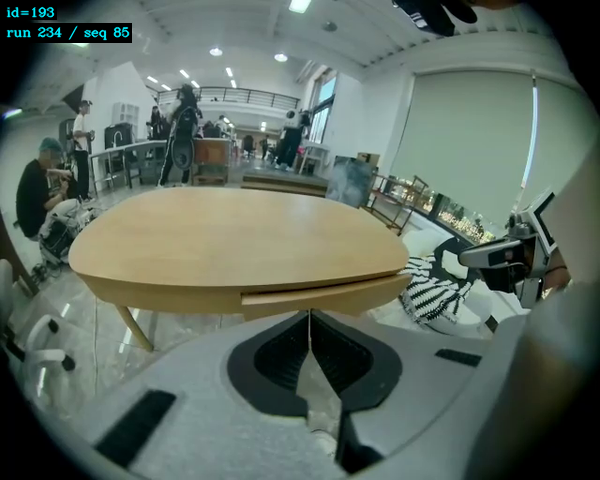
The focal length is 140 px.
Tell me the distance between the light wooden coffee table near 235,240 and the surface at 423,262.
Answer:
4.0ft
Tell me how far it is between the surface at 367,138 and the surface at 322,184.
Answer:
3.9ft
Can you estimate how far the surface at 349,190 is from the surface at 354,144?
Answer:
4.1ft
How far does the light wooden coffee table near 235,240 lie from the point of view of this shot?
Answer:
0.8ft
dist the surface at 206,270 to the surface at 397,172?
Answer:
8.1ft
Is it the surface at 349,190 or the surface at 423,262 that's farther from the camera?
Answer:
the surface at 349,190
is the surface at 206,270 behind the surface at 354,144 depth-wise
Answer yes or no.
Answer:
no
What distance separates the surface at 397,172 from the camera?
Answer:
5.9ft
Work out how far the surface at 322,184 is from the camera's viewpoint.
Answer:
8.7ft
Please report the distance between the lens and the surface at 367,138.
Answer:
6.7ft
